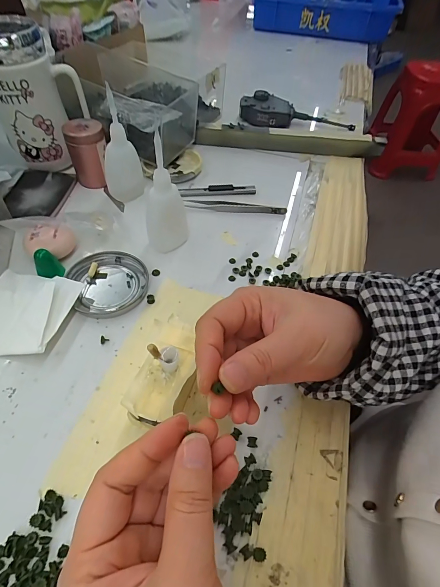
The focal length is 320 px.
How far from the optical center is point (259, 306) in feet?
0.648

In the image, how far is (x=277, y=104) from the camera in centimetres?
54.7

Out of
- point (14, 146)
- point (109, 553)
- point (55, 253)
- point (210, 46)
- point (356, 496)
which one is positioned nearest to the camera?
point (109, 553)

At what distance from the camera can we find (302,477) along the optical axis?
211mm

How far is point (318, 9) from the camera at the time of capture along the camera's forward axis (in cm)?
85.0

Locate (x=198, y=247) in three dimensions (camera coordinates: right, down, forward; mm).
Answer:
(-24, -49, 359)

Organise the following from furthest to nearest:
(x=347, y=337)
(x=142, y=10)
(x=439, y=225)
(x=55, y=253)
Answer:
(x=439, y=225) → (x=142, y=10) → (x=55, y=253) → (x=347, y=337)

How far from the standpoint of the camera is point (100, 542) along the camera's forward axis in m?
0.119

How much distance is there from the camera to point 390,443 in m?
0.279

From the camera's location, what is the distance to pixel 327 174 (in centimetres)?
46.1

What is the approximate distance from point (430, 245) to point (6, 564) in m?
2.082

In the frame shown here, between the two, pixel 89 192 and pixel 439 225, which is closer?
pixel 89 192

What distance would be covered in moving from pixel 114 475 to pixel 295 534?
0.133 m

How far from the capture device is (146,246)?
1.129 ft

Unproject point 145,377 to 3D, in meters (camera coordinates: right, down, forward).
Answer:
(-0.054, 0.061, 0.220)

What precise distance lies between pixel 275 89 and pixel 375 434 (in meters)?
1.040

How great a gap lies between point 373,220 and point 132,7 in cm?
150.3

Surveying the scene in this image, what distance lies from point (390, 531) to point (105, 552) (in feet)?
0.756

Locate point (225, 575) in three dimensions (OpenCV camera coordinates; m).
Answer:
(0.003, 0.170, 0.173)

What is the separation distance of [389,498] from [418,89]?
7.012 feet

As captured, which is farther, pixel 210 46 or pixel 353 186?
pixel 210 46

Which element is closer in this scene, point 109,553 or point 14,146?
point 109,553

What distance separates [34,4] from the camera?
479mm
